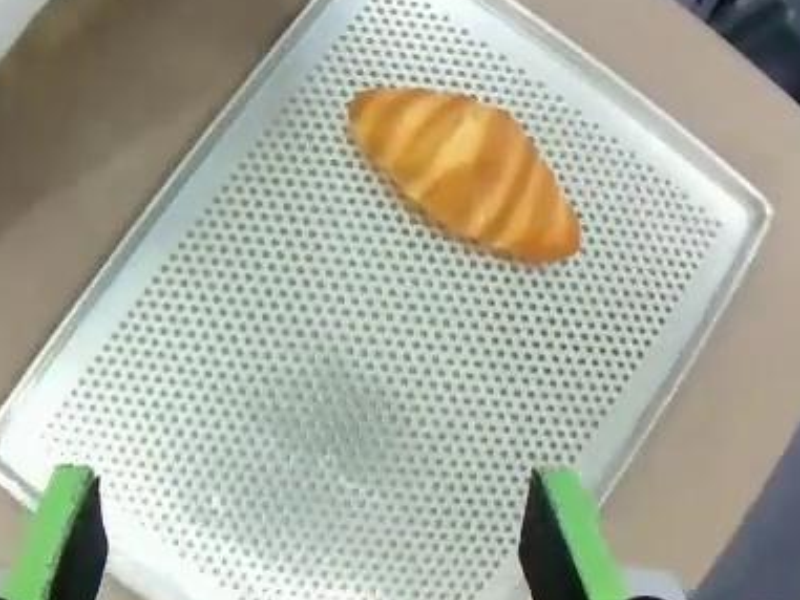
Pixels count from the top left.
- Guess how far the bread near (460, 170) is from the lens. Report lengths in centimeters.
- Maybe 38.1cm.
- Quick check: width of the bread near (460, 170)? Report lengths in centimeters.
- Somewhere near 7.3cm.
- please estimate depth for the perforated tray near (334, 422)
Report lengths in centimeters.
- Somewhere near 41.5cm.
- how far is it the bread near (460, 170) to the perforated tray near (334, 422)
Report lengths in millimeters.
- About 153mm.
